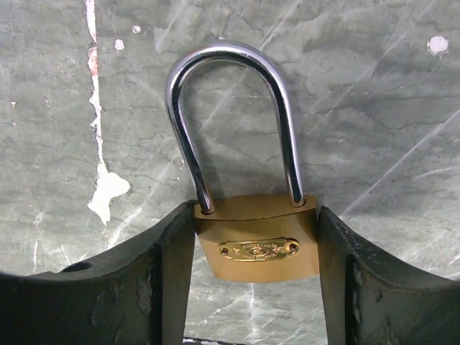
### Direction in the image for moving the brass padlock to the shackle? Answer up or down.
up

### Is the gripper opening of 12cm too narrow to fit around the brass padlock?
Nope.

